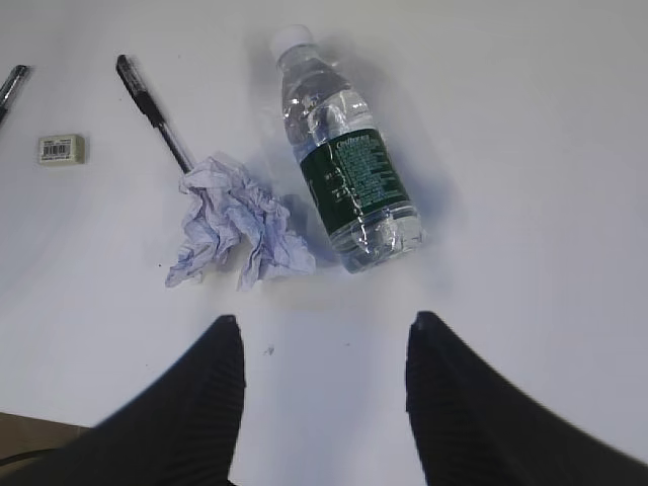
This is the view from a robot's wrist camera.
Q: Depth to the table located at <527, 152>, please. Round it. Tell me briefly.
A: Estimated at 36 cm.
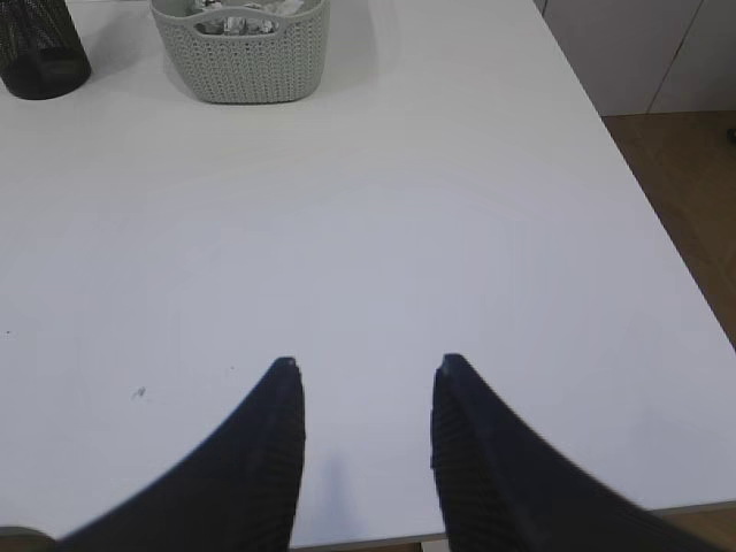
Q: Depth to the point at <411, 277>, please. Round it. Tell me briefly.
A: Estimated at 41 cm.
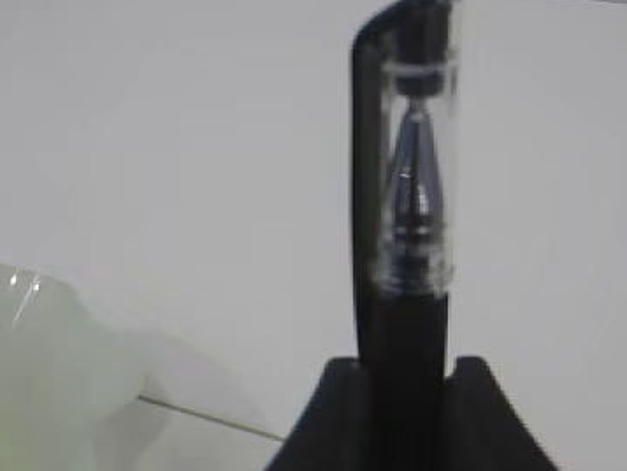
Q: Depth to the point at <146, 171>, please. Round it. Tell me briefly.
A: Estimated at 54 cm.
